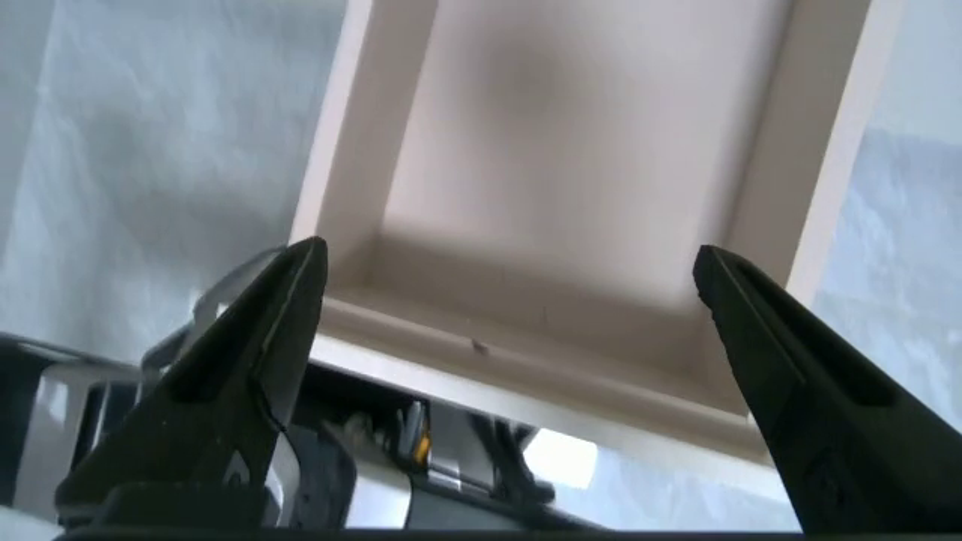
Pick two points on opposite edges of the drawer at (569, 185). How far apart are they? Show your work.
Physical size ≈ 37.2 cm
Edges: (317, 125), (827, 247)
Size in pixels = √((827 - 317)² + (247 - 125)²) = 524 px
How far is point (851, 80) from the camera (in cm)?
32.4
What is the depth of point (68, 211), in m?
0.979
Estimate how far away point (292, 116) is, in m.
0.904
